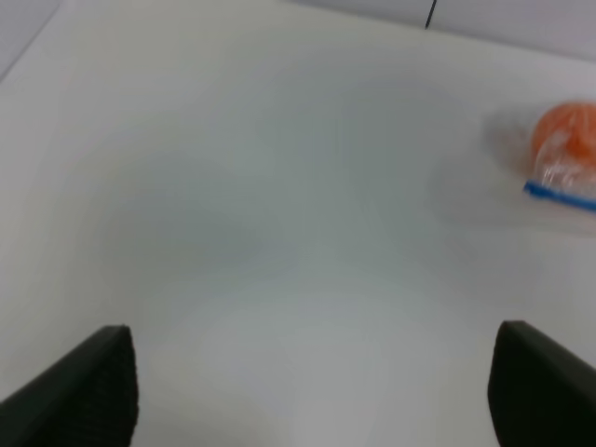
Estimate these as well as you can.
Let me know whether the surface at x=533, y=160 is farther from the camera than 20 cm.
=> yes
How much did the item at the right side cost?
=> I can't tell from the photo.
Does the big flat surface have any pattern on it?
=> No, it looks plain and smooth, with only soft changes in shading.
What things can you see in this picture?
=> There's a pale grey surface, an orange item with a clear part and a blue edge, and two dark gripper tips.
